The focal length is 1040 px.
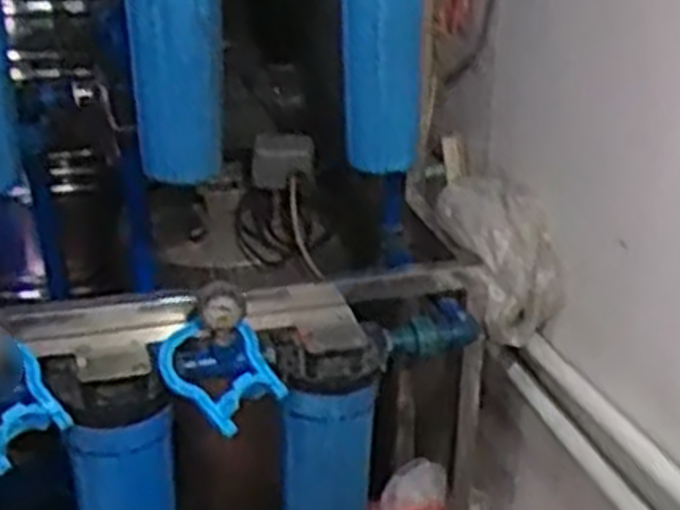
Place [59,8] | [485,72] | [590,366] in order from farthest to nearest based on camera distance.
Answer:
1. [59,8]
2. [485,72]
3. [590,366]

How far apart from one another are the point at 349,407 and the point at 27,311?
15.97 inches

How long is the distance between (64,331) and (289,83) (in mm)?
799

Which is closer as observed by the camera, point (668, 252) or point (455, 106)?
point (668, 252)

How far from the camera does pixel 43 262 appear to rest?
101.56 inches

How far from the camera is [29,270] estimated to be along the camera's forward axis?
8.515 ft

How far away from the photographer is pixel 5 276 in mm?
2637

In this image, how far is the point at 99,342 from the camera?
132.4cm

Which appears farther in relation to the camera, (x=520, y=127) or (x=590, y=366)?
(x=520, y=127)

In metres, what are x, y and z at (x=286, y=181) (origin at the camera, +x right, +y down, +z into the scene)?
(-0.088, -0.124, 1.806)

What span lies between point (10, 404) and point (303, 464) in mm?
361

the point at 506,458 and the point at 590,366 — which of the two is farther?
the point at 506,458

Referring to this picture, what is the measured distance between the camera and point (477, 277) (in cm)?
145.1

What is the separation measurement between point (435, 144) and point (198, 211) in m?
0.43

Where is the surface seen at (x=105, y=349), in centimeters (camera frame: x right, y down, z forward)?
(-28.2, 11.6, 131.7)

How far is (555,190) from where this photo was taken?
1.44 m

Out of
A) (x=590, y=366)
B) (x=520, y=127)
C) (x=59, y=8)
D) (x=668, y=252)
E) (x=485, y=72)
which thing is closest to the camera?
(x=668, y=252)

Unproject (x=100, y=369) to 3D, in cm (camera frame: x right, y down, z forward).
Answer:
(-28.6, 14.0, 131.0)

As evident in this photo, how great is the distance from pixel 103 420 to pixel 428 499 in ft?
2.40

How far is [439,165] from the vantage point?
1.78m

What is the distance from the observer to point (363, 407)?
1.36m

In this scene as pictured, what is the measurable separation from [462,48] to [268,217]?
446mm

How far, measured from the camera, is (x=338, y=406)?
134.1 cm
